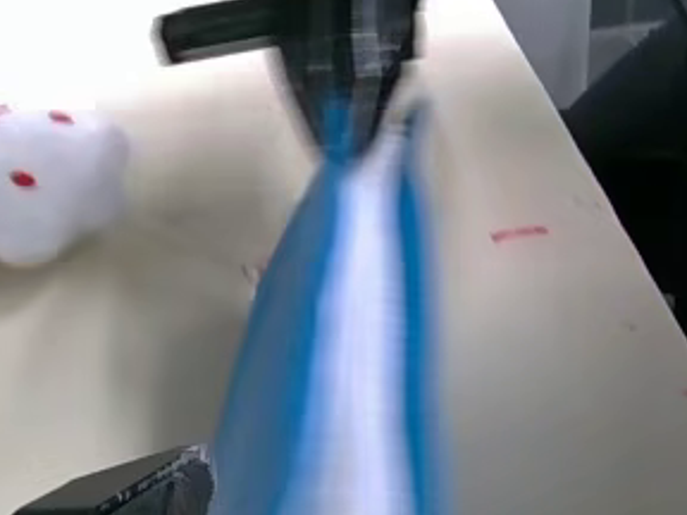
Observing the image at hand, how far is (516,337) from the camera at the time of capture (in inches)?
11.26

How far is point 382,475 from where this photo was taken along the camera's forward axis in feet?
0.470

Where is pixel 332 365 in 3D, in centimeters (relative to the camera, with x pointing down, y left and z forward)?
(1.9, 0.2, 16.4)

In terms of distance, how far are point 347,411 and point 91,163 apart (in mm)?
211

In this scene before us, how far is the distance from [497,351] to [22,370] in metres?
0.146

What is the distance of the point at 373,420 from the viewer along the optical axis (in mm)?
154

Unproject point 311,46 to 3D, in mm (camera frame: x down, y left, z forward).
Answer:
(-54, 8, 256)

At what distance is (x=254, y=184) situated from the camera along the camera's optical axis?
37.7 centimetres

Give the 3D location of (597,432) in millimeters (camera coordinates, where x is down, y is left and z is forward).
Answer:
(48, -69, 248)

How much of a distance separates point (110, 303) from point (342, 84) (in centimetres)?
12.6

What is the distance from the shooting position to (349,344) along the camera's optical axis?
16.9 cm

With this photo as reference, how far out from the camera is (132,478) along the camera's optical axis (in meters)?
0.084

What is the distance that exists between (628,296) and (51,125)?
0.667 ft

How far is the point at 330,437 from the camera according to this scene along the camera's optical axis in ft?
0.494

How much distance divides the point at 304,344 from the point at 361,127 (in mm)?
74

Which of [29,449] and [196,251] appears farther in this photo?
[196,251]

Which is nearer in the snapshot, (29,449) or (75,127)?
(29,449)

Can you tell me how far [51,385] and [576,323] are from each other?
16.2 cm

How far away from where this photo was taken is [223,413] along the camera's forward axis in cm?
24.6

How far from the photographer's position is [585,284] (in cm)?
30.4
